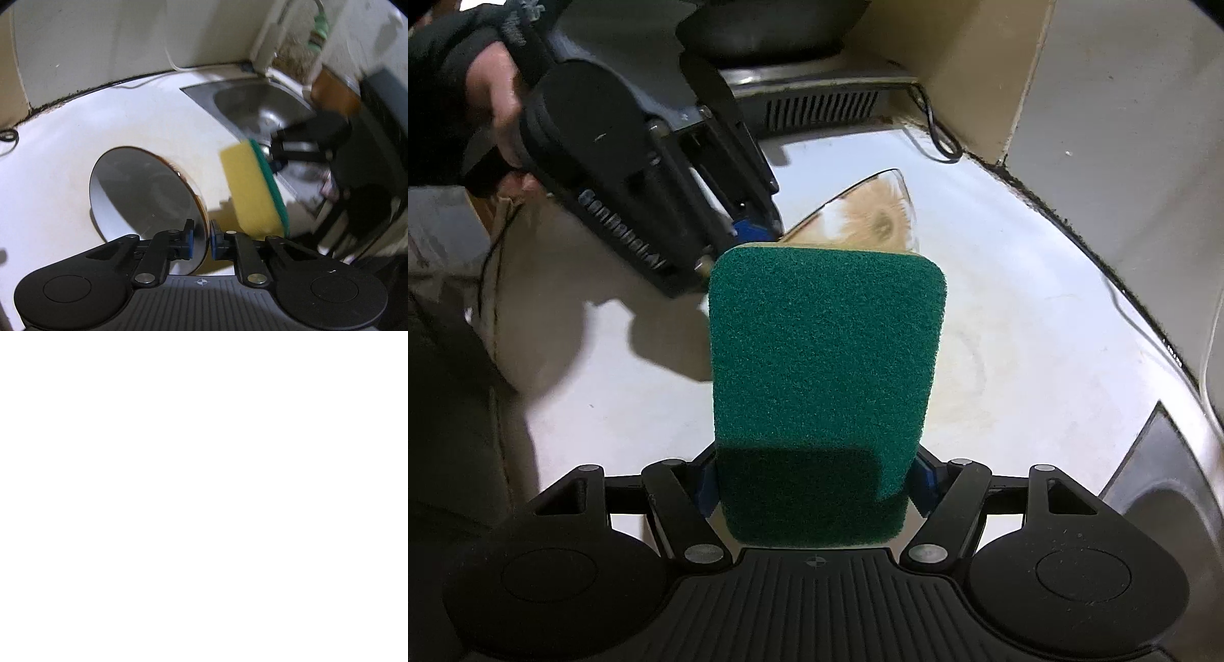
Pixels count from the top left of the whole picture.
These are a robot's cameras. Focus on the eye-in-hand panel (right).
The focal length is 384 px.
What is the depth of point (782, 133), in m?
0.38
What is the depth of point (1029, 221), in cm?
33.1
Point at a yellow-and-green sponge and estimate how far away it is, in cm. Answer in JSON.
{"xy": [824, 387], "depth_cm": 10.1}
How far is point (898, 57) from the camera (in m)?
0.39
